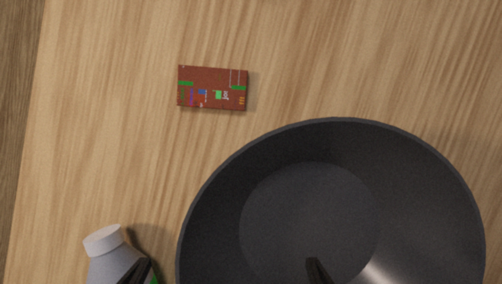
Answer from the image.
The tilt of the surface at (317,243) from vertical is 90 degrees.
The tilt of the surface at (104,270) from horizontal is 29 degrees.
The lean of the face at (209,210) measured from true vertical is 33 degrees.
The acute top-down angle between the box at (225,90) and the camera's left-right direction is 5 degrees.
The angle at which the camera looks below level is 82 degrees.
